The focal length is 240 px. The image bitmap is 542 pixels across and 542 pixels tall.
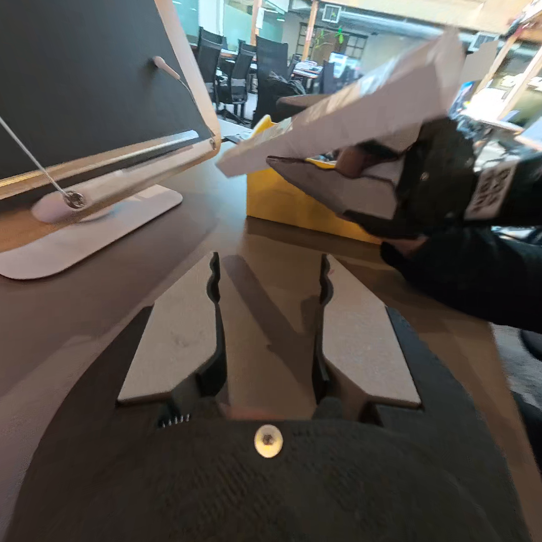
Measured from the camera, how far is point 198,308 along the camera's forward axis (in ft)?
0.294

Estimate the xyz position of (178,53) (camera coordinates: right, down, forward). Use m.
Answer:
(-0.110, -0.259, 0.288)

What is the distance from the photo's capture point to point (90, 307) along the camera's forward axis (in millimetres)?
204

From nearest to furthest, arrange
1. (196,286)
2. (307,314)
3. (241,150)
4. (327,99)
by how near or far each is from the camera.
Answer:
(196,286), (327,99), (241,150), (307,314)

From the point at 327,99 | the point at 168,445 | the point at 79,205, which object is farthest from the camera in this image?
the point at 79,205

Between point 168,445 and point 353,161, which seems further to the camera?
point 353,161

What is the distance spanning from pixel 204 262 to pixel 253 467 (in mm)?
89

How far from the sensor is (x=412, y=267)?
0.286 m

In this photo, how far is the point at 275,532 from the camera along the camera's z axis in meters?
0.038

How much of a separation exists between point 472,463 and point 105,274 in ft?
0.913

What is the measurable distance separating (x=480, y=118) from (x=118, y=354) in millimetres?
6261

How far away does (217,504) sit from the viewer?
4.1cm

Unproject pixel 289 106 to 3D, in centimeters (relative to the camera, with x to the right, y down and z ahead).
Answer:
(1.1, -10.2, 14.9)

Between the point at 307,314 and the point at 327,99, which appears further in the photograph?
the point at 307,314

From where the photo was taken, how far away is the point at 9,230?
0.143m

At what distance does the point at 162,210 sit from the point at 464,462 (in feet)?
1.180

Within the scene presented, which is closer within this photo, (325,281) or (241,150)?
(325,281)

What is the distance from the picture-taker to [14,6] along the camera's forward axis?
154 millimetres

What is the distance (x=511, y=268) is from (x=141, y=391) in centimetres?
35.9

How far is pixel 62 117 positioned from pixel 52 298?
142 mm

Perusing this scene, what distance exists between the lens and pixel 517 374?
47.10 inches

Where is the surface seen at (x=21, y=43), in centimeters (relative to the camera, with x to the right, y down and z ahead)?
(-16.0, -14.5, 15.5)

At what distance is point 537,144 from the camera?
3.060m
